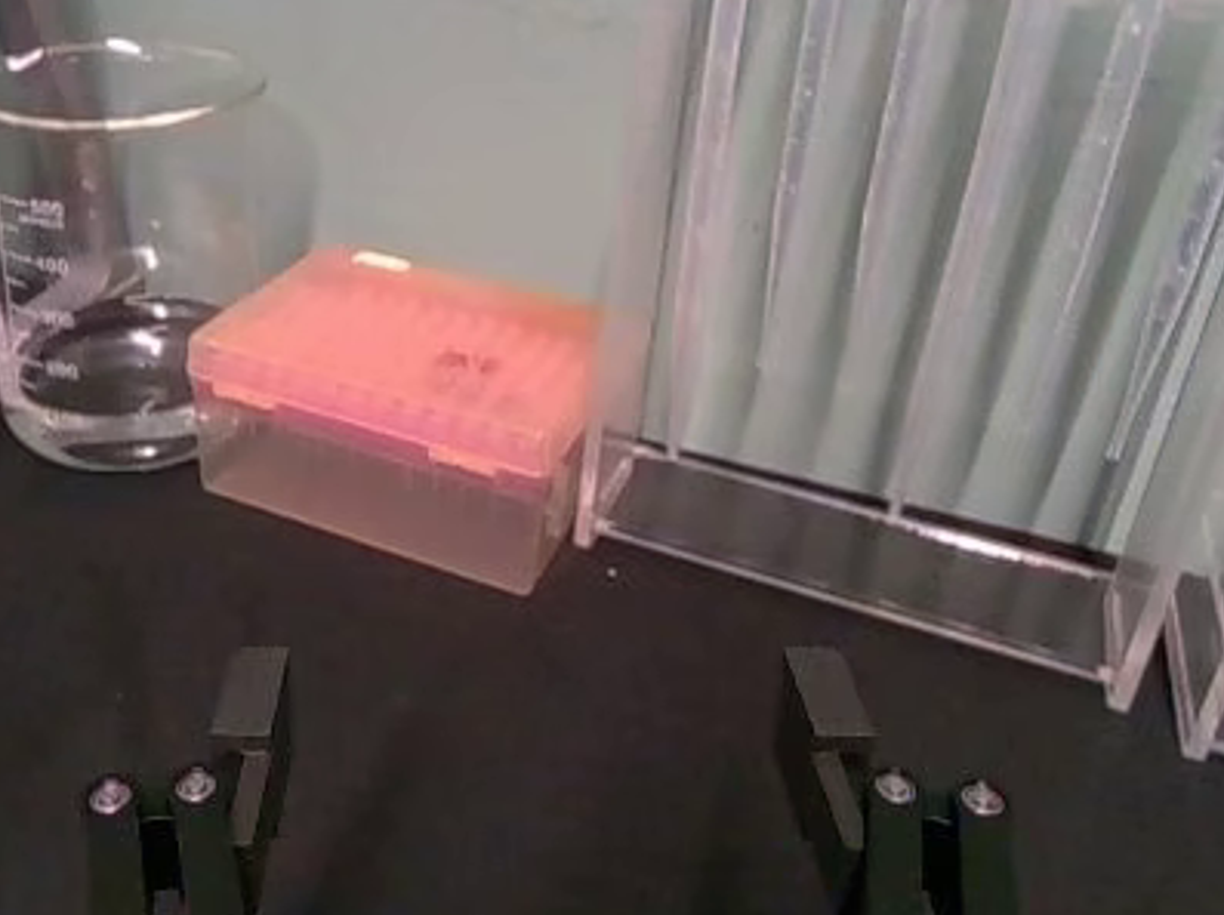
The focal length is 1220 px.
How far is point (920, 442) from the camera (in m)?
0.382
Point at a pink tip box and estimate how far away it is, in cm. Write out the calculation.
Location: (396, 405)
Edges: (188, 356), (573, 455)
Size in the image = √((573 − 188)² + (455 − 356)²) = 398 px
Actual size ≈ 11.8 cm
Distance from the camera = focal length × actual size / size in the image = 1220 × 11.8 / 398 = 36.2 cm
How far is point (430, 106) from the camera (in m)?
0.406
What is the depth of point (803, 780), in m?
0.150
